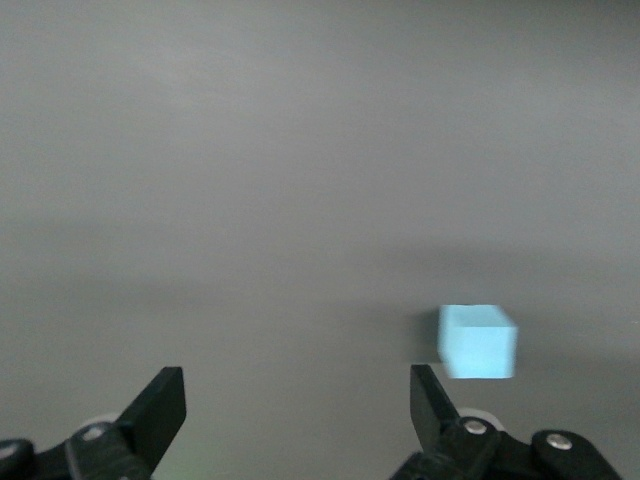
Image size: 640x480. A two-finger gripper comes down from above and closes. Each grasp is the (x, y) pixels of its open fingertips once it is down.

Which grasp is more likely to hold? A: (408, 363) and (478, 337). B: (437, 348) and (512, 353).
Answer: B

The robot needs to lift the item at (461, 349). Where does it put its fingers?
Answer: [[443, 364], [514, 323]]

